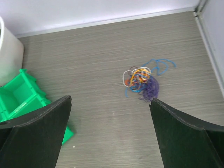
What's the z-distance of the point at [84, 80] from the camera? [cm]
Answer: 53.6 centimetres
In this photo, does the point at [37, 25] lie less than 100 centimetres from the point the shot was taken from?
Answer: Yep
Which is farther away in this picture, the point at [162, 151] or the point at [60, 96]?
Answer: The point at [60, 96]
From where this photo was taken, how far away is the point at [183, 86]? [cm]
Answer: 47.7 centimetres
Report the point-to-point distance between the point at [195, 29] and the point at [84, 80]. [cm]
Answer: 49.0 centimetres
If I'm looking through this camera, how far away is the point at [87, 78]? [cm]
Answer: 53.7 centimetres
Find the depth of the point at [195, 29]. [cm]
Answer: 54.7 centimetres
